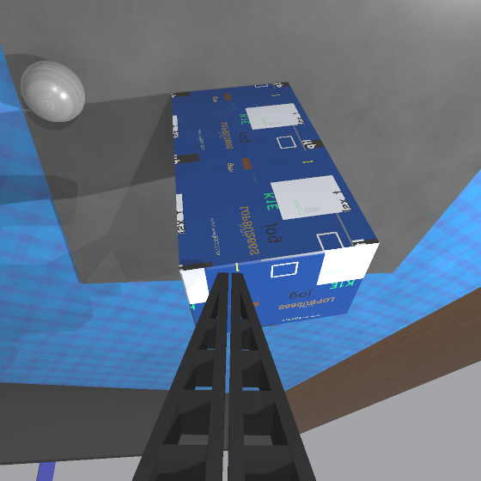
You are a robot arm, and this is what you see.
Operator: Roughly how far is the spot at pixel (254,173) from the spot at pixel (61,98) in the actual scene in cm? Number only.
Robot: 12.6
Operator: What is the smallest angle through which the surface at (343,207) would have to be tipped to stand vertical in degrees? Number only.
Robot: 0
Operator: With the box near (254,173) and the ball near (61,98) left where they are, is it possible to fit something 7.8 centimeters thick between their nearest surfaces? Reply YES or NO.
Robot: NO
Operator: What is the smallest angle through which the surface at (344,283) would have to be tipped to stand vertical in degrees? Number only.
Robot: 90
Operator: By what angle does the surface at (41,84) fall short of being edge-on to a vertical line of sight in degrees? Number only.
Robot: 51
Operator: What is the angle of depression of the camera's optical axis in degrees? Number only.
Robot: 40
